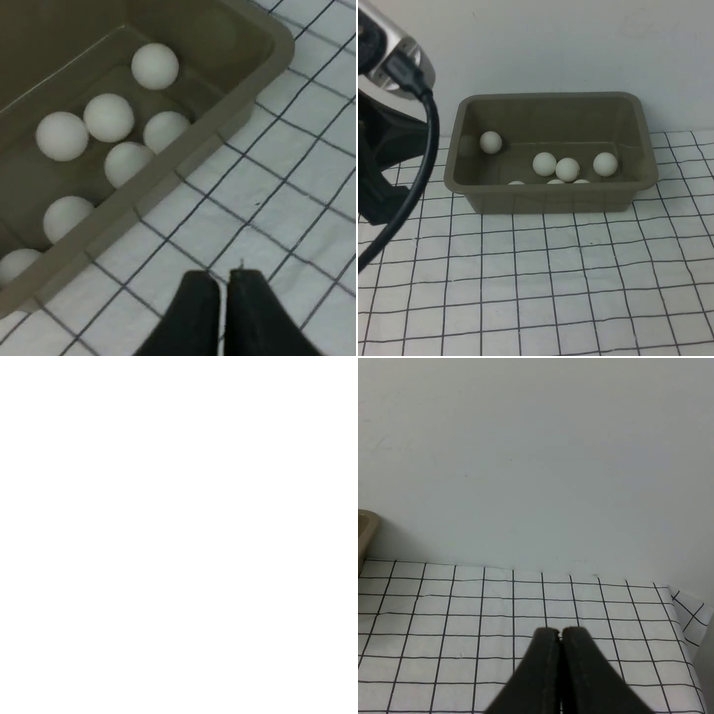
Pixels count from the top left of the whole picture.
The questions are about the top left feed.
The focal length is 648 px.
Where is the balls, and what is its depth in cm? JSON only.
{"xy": [61, 134], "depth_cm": 50.5}
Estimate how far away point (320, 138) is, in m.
0.511
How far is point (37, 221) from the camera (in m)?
0.505
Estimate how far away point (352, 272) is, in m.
0.449
